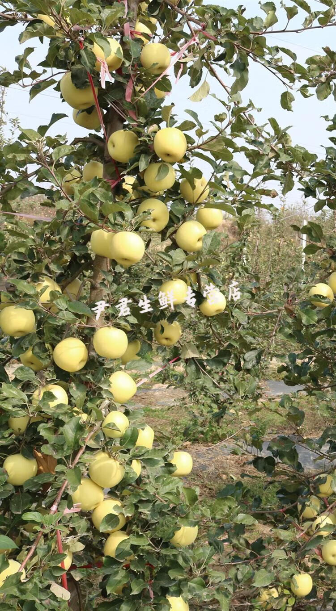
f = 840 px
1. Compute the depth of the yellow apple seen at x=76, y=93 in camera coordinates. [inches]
66.9
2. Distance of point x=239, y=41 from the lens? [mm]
1765
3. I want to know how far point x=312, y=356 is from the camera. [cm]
225.0
